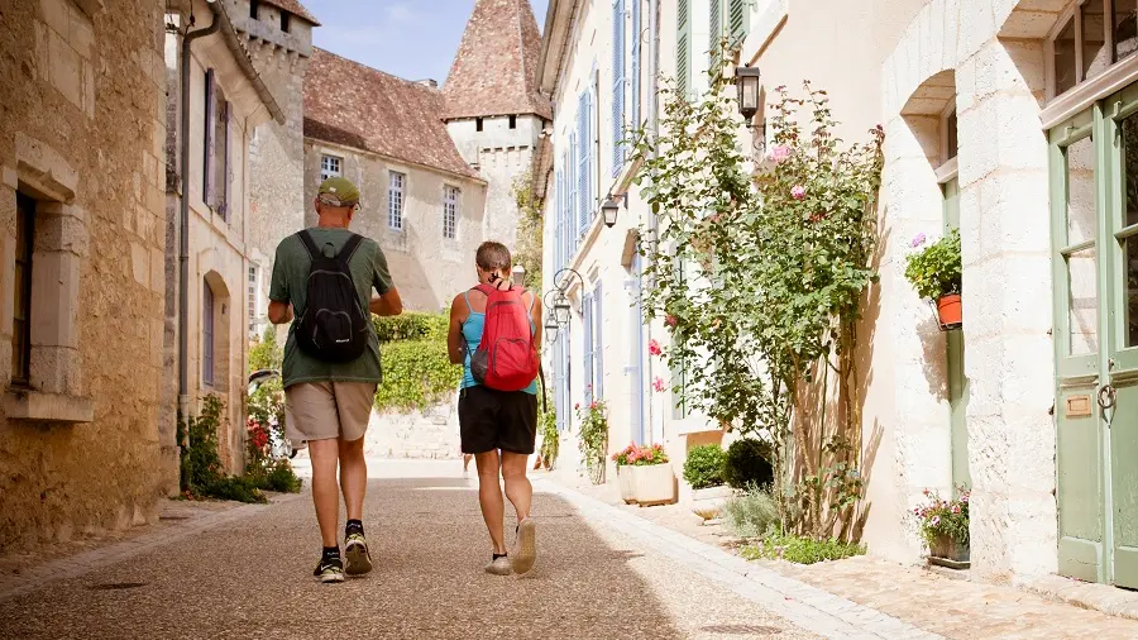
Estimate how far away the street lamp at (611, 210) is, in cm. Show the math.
Edges: (611, 194), (605, 225)
True size ≈ 33.9 cm
Size in the image = √((611 - 605)² + (225 - 194)²) = 32 px
Focal length ≈ 1370 px
Depth = focal length × true size / size in the image = 1370 × 33.9 / 32 = 1451.3 cm
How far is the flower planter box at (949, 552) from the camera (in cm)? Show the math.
Edges: (929, 552), (970, 552)
True size ≈ 17.7 cm
Size in the image = 970 - 929 = 41 px
Depth = focal length × true size / size in the image = 1370 × 17.7 / 41 = 591.4 cm
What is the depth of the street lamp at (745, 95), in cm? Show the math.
Edges: (748, 66), (748, 123)
True size ≈ 34.1 cm
Size in the image = 123 - 66 = 57 px
Depth = focal length × true size / size in the image = 1370 × 34.1 / 57 = 819.6 cm
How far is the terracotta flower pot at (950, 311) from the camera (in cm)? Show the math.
Edges: (948, 293), (948, 328)
True size ≈ 15.3 cm
Size in the image = 328 - 293 = 35 px
Depth = focal length × true size / size in the image = 1370 × 15.3 / 35 = 598.9 cm
